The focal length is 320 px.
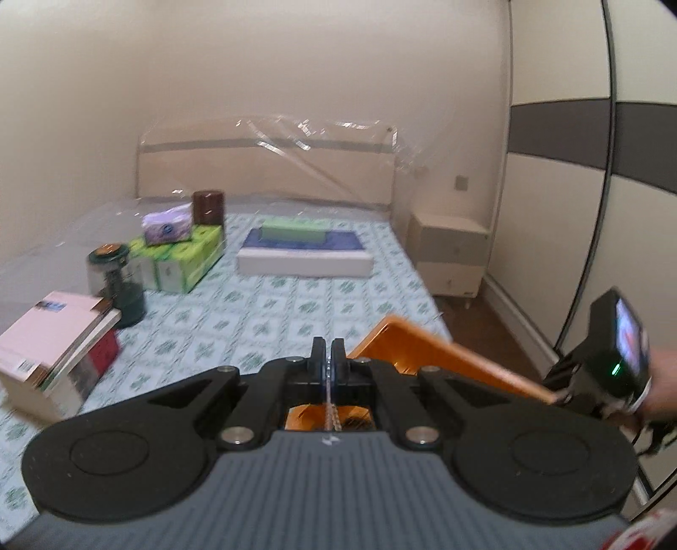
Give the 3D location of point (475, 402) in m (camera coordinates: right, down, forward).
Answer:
(0.039, 0.036, 0.074)

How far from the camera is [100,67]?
1.022m

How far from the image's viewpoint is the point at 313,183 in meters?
1.649

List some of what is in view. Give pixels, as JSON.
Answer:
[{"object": "thin chain", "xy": [329, 408]}]

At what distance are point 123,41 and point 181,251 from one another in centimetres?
151.1

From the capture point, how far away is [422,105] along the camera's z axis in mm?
1542

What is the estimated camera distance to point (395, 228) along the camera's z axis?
5.814ft

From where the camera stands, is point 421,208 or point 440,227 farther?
point 421,208

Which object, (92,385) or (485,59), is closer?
(92,385)

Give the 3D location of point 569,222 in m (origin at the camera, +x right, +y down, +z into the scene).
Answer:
(1.014, -0.196, 1.049)

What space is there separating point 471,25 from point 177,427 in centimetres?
213.5

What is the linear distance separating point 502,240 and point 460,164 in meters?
0.512

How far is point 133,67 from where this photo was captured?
4.226 ft

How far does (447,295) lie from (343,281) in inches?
40.66

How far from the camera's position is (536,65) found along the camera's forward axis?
1.109 meters

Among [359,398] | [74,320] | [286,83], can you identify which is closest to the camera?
[359,398]

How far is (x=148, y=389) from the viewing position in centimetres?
40.0

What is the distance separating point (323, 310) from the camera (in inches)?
26.01
